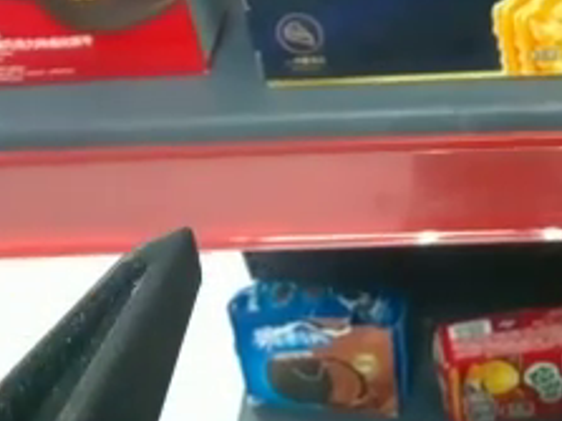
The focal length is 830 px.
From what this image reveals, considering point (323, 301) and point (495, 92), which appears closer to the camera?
point (495, 92)

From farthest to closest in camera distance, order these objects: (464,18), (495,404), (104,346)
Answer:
1. (495,404)
2. (464,18)
3. (104,346)

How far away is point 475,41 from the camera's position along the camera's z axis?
302 mm

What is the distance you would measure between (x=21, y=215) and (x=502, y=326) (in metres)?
0.39

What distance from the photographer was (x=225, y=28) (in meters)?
0.36

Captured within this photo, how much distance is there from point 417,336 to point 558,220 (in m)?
0.40

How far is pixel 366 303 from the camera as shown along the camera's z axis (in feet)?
2.14

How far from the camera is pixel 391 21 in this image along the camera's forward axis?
301 millimetres

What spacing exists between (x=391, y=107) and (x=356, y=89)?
0.02 meters

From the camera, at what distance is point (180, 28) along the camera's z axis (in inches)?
13.02

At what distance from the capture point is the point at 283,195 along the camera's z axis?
31.6 cm

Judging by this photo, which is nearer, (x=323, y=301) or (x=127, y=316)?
(x=127, y=316)

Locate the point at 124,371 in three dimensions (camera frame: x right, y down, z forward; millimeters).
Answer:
(-18, 19, 103)

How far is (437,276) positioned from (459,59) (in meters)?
0.40

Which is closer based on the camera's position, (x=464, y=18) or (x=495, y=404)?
(x=464, y=18)

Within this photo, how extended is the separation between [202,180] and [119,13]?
6.6 cm

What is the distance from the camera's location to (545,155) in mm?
291

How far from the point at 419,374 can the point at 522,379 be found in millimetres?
99

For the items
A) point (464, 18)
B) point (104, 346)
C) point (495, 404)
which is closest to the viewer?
point (104, 346)

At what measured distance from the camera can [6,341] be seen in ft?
5.12

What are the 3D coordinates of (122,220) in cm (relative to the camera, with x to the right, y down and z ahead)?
(-5.8, 0.5, 33.4)

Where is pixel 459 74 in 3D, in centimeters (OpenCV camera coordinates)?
(6.6, -5.0, 31.3)

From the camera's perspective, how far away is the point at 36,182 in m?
0.34
